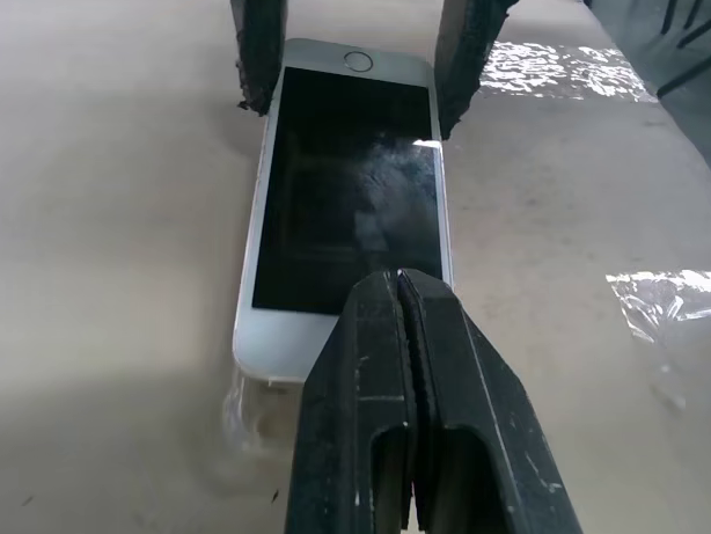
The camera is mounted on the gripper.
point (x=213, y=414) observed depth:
10.6 centimetres
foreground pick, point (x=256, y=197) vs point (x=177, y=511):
point (x=177, y=511)
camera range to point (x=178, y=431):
10.3 centimetres
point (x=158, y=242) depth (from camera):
13.2 centimetres
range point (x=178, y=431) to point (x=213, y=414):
0.8 centimetres
